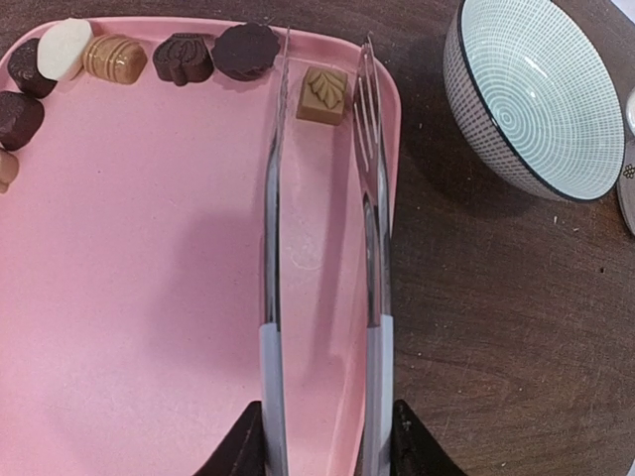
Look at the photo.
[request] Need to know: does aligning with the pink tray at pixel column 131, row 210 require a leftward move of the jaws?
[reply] Yes.
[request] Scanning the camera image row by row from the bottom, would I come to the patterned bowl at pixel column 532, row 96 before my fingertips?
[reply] No.
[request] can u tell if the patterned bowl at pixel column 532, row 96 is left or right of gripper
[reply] Right.
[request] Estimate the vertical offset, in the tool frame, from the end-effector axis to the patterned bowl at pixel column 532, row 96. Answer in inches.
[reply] Up 3.8 inches.
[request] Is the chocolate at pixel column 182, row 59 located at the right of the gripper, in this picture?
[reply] No.
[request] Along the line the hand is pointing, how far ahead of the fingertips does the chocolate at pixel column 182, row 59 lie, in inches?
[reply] 3.3 inches.
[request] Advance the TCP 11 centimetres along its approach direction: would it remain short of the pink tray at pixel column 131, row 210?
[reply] No.
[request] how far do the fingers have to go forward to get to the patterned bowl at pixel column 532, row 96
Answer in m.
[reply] 0.114 metres.
